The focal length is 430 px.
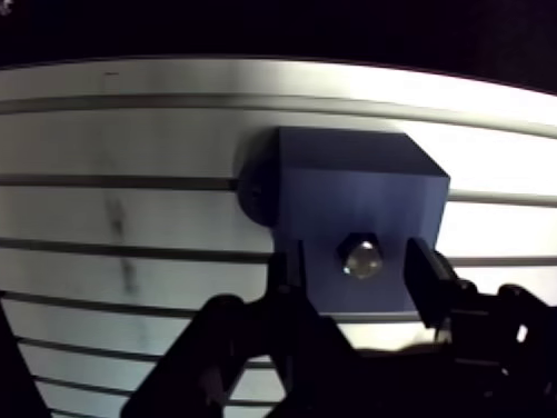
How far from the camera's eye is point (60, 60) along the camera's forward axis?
0.219 meters

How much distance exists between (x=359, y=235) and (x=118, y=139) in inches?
5.90

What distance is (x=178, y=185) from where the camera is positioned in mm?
256

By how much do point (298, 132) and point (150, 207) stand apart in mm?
104

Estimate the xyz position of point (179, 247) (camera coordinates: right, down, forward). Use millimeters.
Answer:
(-64, 25, 270)

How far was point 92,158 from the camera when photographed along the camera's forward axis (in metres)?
0.242

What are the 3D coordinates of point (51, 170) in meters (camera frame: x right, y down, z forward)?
(-0.145, -0.025, 0.245)

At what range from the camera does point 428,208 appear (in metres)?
0.182

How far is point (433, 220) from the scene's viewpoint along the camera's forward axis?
0.185 meters

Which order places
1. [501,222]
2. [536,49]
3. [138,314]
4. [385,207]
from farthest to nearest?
[138,314]
[501,222]
[536,49]
[385,207]

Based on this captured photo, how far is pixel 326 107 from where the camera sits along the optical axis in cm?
23.6

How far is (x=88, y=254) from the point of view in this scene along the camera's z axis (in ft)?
0.893

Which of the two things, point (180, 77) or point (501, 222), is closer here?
point (180, 77)

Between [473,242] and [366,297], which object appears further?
[473,242]

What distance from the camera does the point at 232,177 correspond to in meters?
0.251

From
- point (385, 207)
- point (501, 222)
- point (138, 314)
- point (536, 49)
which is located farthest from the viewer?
point (138, 314)

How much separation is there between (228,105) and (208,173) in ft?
0.138

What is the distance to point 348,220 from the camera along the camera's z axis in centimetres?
18.4

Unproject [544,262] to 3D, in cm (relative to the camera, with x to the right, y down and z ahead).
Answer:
(20.8, 4.2, 28.5)

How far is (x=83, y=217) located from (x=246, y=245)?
4.29 inches

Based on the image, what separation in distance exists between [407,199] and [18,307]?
0.995 feet

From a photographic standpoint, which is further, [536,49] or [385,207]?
[536,49]

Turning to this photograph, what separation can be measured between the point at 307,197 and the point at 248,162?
0.242 feet
